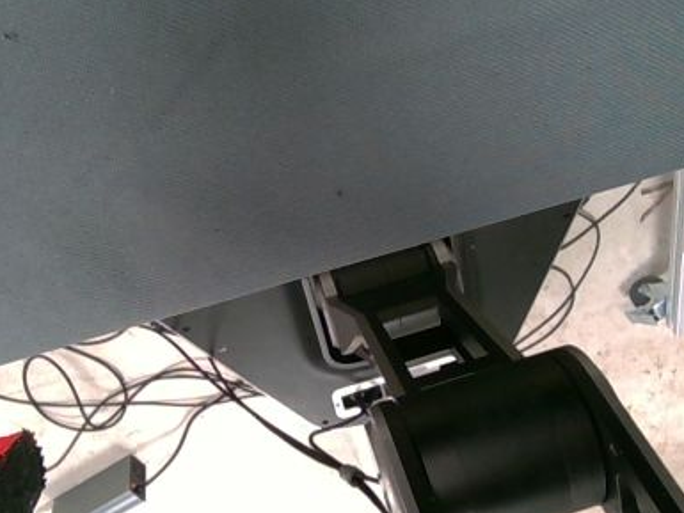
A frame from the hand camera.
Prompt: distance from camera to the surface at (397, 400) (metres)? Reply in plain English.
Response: The z-distance from the camera to the surface at (397, 400) is 0.522 m.

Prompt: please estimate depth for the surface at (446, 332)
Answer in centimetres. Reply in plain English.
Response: The surface at (446, 332) lies at roughly 80.9 cm from the camera.

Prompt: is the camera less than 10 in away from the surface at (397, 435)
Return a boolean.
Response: False

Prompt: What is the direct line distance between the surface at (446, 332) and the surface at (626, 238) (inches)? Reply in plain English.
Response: The straight-line distance between the surface at (446, 332) and the surface at (626, 238) is 27.2 in.

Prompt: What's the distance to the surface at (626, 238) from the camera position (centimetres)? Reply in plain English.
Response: From the lens, the surface at (626, 238) is about 134.3 cm away.

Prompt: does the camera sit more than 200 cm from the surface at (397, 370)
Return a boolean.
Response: False

